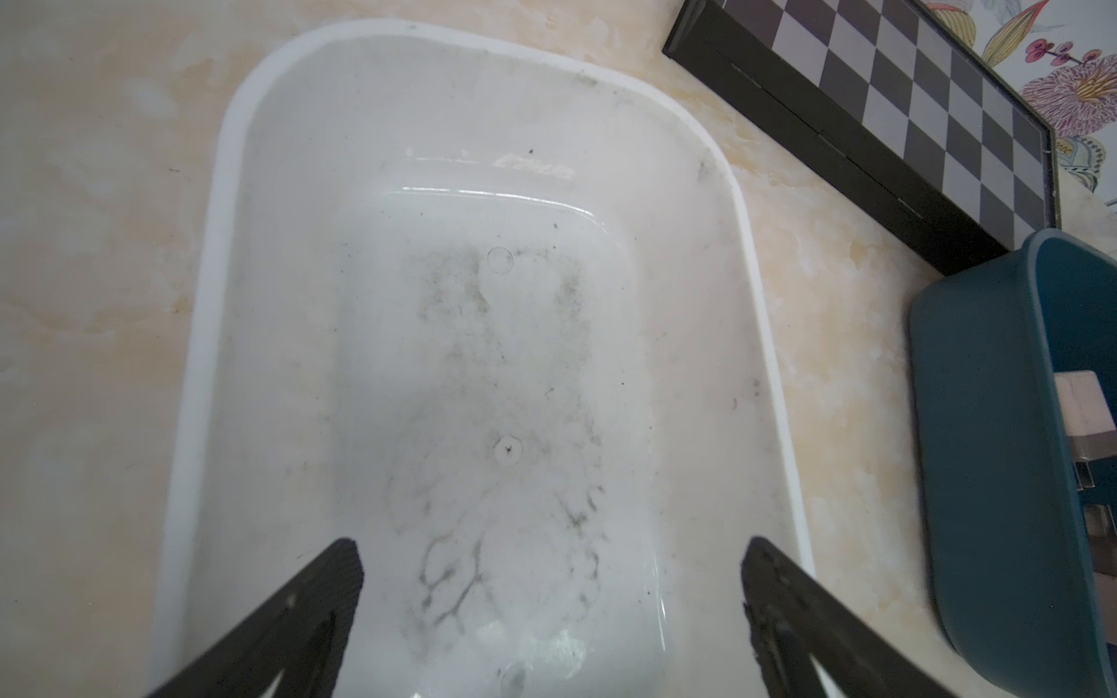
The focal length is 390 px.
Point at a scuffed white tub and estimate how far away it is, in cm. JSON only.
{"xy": [483, 381], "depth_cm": 16.6}
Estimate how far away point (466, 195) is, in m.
0.182
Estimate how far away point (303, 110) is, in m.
0.117
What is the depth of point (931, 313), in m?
0.247
